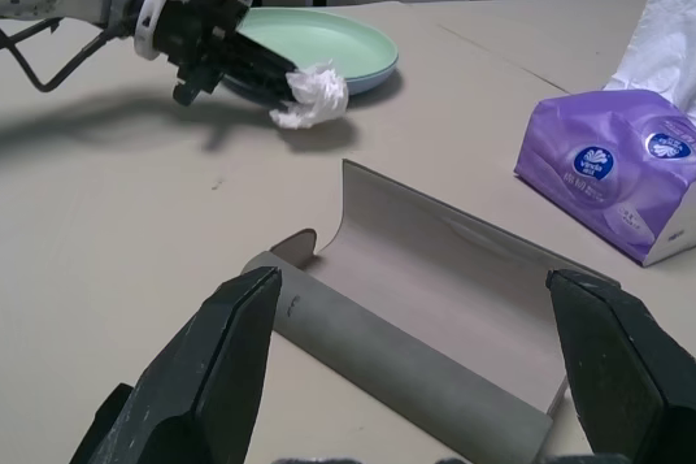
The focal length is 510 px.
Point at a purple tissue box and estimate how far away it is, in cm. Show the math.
Pixel: (617, 159)
Endpoints: (591, 228), (672, 104)
Span in the image = sqrt((672 - 591)^2 + (228 - 104)^2) = 148 px
Physical span: about 9.1 cm
Distance from the camera = focal length * physical span / span in the image = 510 * 9.1 / 148 = 31.4 cm
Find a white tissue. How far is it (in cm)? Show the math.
Pixel: (320, 89)
Endpoints: (299, 71), (315, 123)
Span in the image = sqrt((315 - 299)^2 + (123 - 71)^2) = 54 px
Physical span: about 3.9 cm
Distance from the camera = focal length * physical span / span in the image = 510 * 3.9 / 54 = 36.8 cm
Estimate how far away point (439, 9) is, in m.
0.794
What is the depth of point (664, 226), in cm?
30.1
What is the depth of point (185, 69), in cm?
36.5
